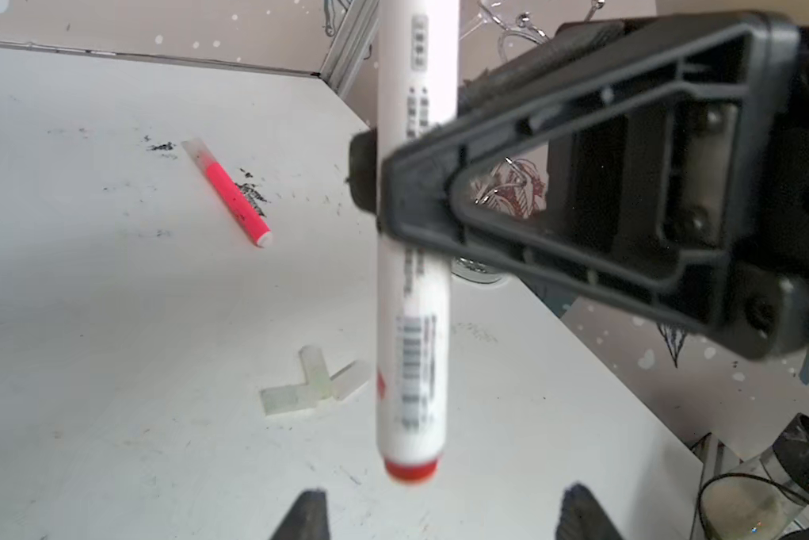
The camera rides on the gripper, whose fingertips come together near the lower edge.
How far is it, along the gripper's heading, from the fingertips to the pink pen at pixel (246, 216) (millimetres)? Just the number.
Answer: 359
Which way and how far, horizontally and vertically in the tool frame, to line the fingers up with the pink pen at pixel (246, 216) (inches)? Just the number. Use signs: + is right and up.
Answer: (-6.6, -5.3)
